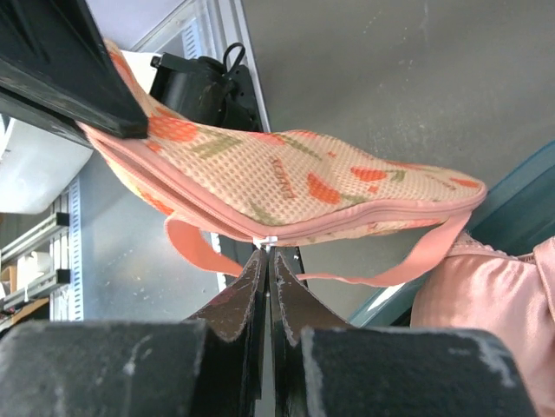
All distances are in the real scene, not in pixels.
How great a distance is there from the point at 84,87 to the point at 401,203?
0.154 meters

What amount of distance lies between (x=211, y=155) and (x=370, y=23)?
35.5cm

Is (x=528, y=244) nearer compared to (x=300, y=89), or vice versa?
(x=528, y=244)

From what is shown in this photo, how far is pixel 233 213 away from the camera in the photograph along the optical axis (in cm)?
13.5

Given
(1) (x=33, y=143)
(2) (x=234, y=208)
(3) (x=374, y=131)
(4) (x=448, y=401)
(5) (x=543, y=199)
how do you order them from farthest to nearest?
(1) (x=33, y=143), (3) (x=374, y=131), (5) (x=543, y=199), (2) (x=234, y=208), (4) (x=448, y=401)

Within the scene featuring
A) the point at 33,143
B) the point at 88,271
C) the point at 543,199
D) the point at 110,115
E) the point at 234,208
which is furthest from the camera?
the point at 88,271

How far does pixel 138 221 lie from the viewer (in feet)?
1.890

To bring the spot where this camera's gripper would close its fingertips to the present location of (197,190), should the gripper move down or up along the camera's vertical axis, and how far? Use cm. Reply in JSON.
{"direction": "up", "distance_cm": 2.8}

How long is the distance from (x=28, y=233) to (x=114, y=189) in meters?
0.271

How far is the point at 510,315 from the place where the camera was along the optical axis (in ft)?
0.626

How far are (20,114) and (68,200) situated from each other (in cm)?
69.7

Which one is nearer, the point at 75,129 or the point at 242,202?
the point at 75,129

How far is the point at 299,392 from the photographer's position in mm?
41

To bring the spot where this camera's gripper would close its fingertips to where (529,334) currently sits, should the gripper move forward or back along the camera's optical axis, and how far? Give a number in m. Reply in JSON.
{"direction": "forward", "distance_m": 0.036}

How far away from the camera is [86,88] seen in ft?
0.374

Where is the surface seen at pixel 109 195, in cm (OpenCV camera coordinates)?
(-31.4, -3.1, 63.4)

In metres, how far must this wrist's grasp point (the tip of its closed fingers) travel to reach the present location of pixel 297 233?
0.017

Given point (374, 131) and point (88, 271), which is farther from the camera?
point (88, 271)

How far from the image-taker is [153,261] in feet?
1.770

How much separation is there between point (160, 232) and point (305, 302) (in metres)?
0.491

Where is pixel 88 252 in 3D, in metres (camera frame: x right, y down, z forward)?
(-0.359, 0.078, 0.642)

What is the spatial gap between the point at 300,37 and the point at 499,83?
9.91 inches

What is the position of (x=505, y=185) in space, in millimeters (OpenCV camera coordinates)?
(161, -18, 237)

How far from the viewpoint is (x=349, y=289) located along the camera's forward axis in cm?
36.5

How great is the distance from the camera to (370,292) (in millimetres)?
352

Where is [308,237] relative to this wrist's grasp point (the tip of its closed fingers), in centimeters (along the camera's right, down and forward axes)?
(1.8, -0.8, 0.7)

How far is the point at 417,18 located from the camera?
0.369m
